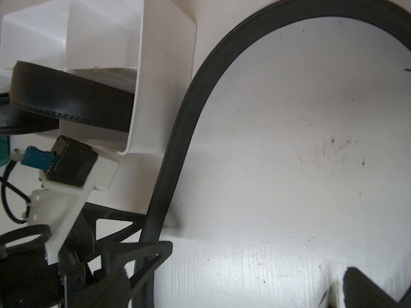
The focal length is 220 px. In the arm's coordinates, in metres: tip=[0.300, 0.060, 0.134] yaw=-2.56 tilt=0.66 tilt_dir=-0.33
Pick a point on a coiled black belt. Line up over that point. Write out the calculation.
Coiled black belt: at (70, 102)
Where the gripper would land: (289, 219)
Gap right in the image: about -0.171 m
Gap up in the image: about 0.100 m
Image right, in the arm's axes = (cos(yaw), sin(yaw)) = (cos(-2.56), sin(-2.56)) = (-0.836, -0.549)
Image up, in the arm's axes = (-sin(yaw), cos(yaw)) = (0.549, -0.836)
Move = gap right * image right + gap up * image up = -0.171 * (-0.836, -0.549) + 0.100 * (0.549, -0.836) = (0.198, 0.010) m
Target = tip + move = (0.300, 0.060) + (0.198, 0.010) = (0.498, 0.070) m
Distance to move = sqrt(0.198^2 + 0.010^2) = 0.198 m
Lined up to begin with (within 0.02 m)? 0.198 >= 0.02, so no
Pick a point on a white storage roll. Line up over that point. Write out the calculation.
White storage roll: at (167, 34)
Where the gripper would land: (289, 219)
Gap right in the image: about -0.118 m
Gap up in the image: about 0.178 m
Image right, in the arm's axes = (cos(yaw), sin(yaw)) = (cos(-2.56), sin(-2.56)) = (-0.836, -0.549)
Image up, in the arm's axes = (-sin(yaw), cos(yaw)) = (0.549, -0.836)
Move = gap right * image right + gap up * image up = -0.118 * (-0.836, -0.549) + 0.178 * (0.549, -0.836) = (0.196, -0.084) m
Target = tip + move = (0.300, 0.060) + (0.196, -0.084) = (0.496, -0.024) m
Distance to move = sqrt(0.196^2 + (-0.084)^2) = 0.213 m
Lined up to begin with (within 0.02 m)? 0.213 >= 0.02, so no
